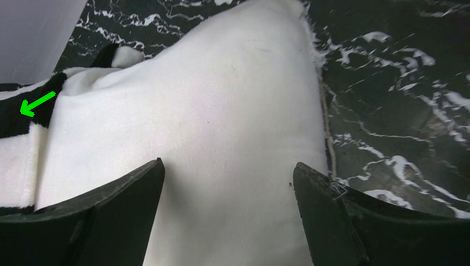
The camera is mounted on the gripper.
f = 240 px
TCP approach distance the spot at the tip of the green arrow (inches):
3
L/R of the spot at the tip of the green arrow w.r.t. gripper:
left
